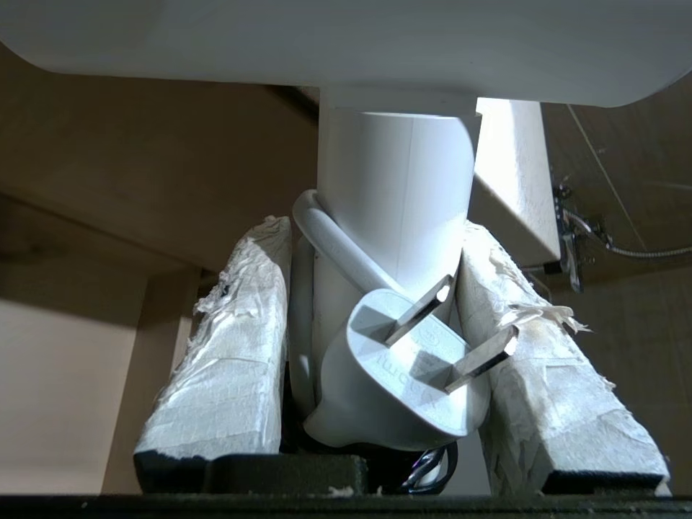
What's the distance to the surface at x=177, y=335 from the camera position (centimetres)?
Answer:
Depth: 61.4 cm.
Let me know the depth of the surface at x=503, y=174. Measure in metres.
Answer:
0.348 m.
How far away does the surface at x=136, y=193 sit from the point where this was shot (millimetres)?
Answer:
Close to 398 mm.
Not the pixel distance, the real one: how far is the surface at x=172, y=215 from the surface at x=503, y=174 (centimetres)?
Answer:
Just about 29.9 cm.
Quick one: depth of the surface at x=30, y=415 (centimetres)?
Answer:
Looks like 55.7 cm.
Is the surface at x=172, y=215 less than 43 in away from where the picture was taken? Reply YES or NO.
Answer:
YES
